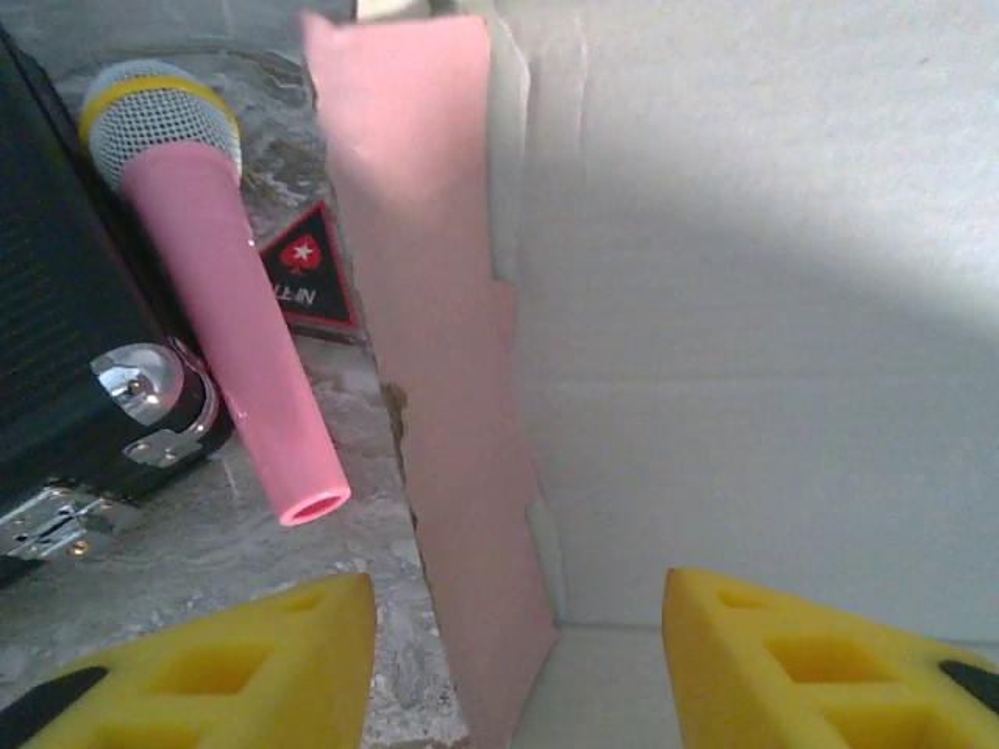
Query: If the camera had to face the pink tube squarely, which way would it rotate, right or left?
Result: Left
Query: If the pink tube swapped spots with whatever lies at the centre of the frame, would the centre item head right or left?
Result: Left
